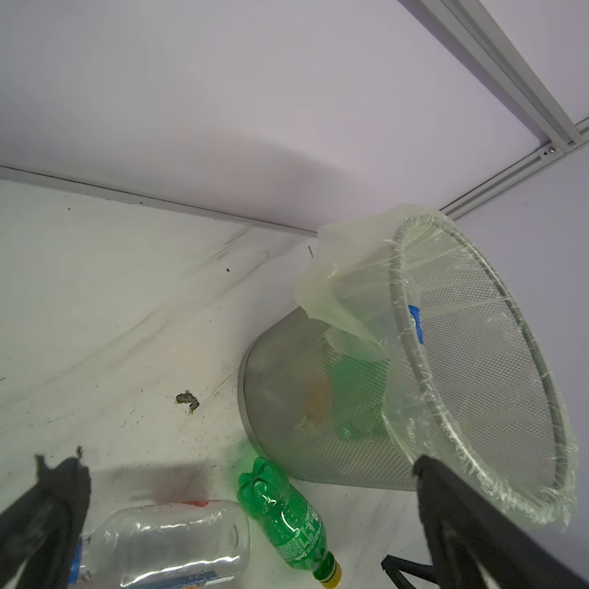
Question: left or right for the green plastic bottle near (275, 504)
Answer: right

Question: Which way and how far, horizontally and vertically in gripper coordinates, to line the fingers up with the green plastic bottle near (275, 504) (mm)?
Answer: right by 21 / down by 284

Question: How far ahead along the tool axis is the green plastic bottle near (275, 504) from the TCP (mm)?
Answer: 170

